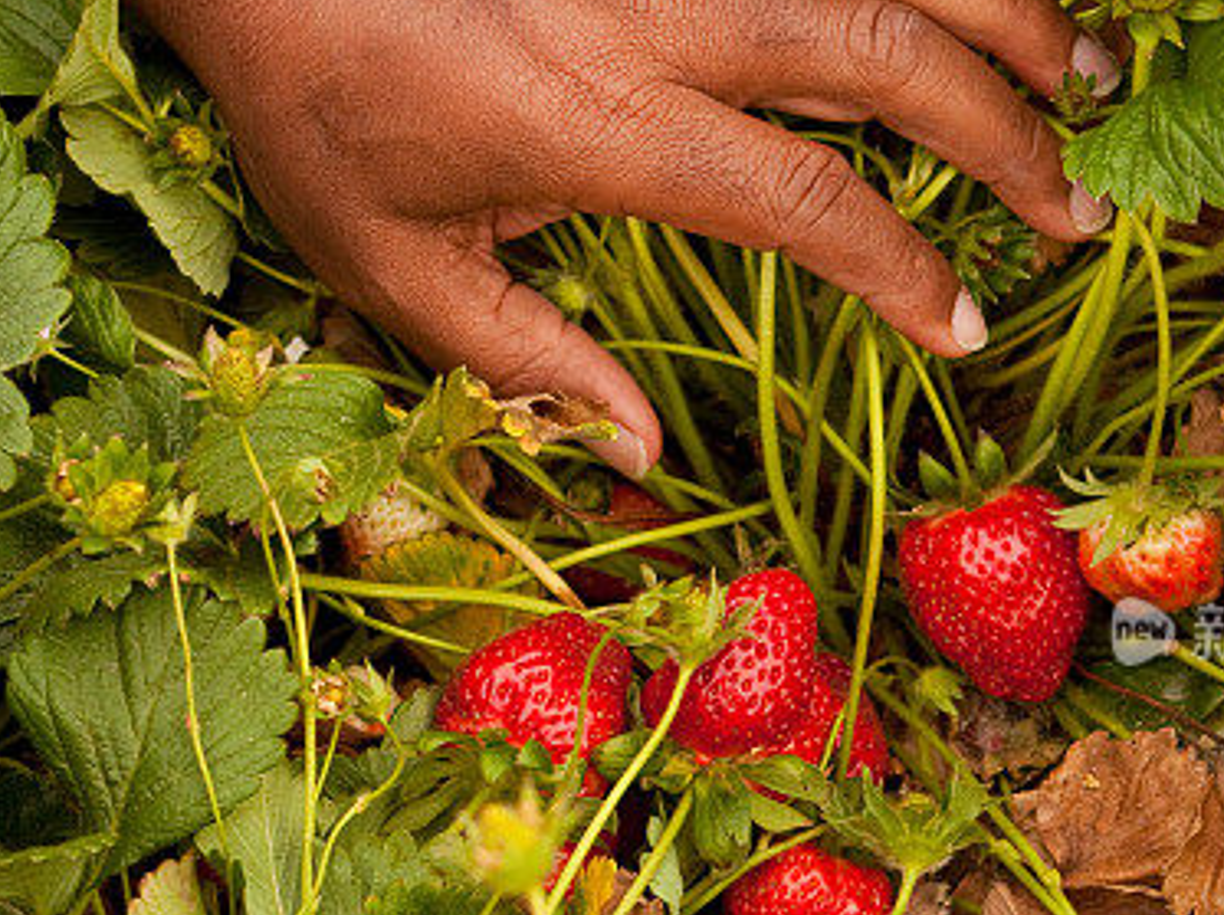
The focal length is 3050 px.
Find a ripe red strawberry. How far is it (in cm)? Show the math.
Position in the image: (999, 591)
Edges: (963, 509), (1048, 696)
Size in the image = √((1048 − 963)² + (696 − 509)²) = 205 px
Actual size ≈ 4.1 cm
Distance from the camera = focal length × actual size / size in the image = 3050 × 4.1 / 205 = 61.0 cm
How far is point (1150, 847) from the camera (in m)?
0.613
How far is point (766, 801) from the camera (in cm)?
59.6
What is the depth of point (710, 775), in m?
0.590
